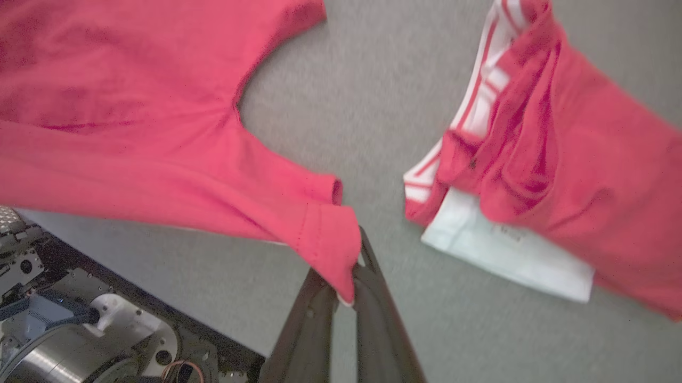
(1) What is the depth value of the spot at pixel (285, 259), in cm? A rough figure will do.
Solution: 21
(2) Under 8 centimeters from the camera, the spot at pixel (419, 174)? Yes or no?
Solution: no
(3) Checking: how far is the spot at pixel (588, 339) from my camera right now, in cm? A rough figure will do.
Solution: 20
